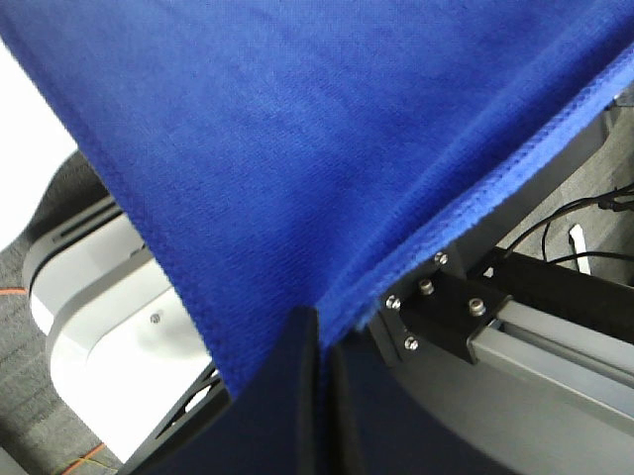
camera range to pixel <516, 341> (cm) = 27.4
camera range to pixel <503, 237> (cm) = 45.6
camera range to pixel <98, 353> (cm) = 44.4
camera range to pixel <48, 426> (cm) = 101.9
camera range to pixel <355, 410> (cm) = 7.5
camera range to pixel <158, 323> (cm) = 46.7
